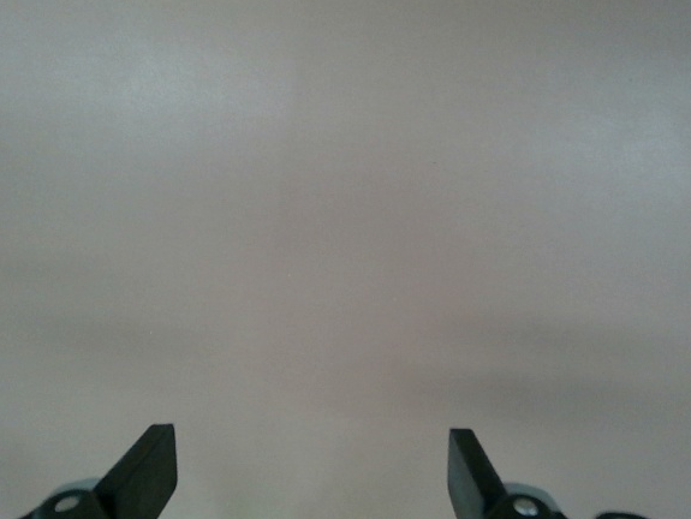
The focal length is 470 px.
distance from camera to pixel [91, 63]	21.5 in
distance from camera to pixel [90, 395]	24.2 in
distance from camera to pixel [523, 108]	21.0 in
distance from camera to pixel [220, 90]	21.4 in
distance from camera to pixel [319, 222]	22.2 in
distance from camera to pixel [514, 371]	22.9 in
